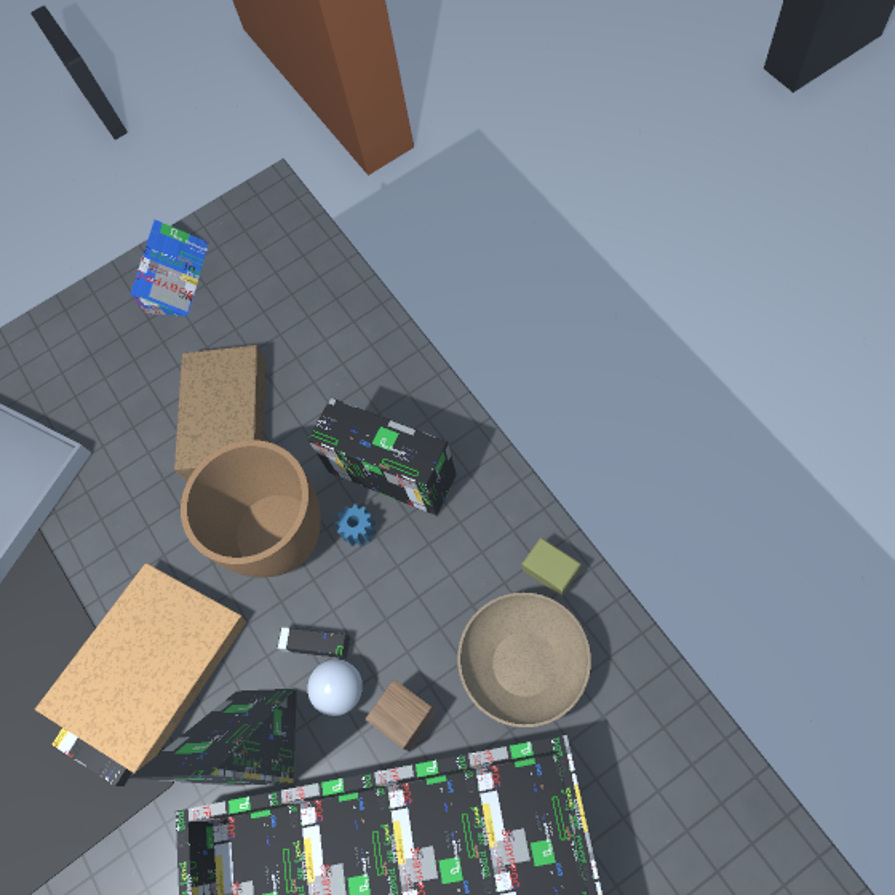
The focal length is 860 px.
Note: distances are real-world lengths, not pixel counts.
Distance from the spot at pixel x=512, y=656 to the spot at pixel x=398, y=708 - 9.5cm
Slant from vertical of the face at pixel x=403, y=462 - 90°
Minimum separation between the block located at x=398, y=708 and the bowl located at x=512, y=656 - 2.6cm
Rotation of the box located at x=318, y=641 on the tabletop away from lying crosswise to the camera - 7°
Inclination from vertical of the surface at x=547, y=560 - 90°
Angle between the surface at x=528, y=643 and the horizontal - 0°
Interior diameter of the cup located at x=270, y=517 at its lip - 8.6cm
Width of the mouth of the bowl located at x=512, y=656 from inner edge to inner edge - 9.1cm
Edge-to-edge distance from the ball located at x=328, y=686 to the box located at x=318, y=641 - 0.5cm
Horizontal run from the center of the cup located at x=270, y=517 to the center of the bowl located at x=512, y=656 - 22.6cm
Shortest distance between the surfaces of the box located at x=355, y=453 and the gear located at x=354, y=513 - 2.1cm
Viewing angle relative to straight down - 24°
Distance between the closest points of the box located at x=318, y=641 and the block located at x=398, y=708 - 4.6cm
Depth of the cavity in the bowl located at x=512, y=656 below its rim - 2.7cm
